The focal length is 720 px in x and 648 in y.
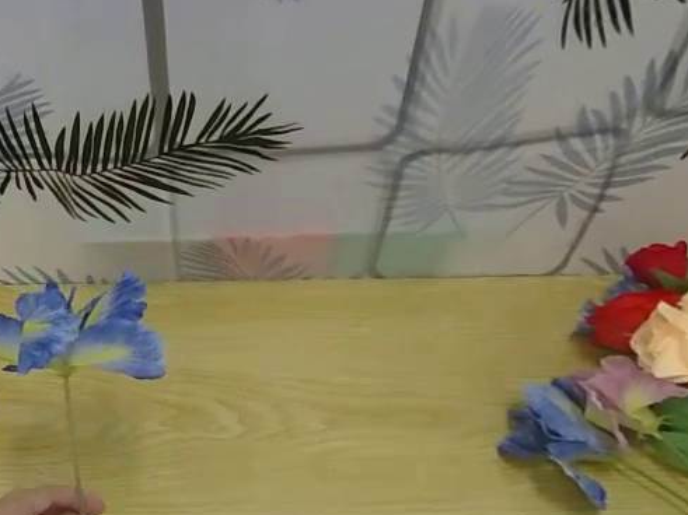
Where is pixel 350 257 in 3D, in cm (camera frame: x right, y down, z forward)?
(0.4, 0.1, 74.5)

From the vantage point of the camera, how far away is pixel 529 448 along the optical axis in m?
0.640

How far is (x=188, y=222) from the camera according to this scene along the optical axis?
2.191 feet

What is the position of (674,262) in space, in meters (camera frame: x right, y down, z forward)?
(0.279, 0.006, 0.743)

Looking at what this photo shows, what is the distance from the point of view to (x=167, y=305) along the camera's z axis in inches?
28.52

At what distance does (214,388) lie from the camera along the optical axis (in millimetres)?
654

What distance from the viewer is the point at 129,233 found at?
26.20 inches

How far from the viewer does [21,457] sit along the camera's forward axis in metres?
0.565

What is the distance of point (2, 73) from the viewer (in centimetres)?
51.6

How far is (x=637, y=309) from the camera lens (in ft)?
2.292

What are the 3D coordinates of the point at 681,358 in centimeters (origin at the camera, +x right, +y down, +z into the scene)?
(24.0, 8.4, 62.4)

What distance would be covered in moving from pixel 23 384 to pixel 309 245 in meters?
0.313

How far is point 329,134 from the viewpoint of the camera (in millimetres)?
613
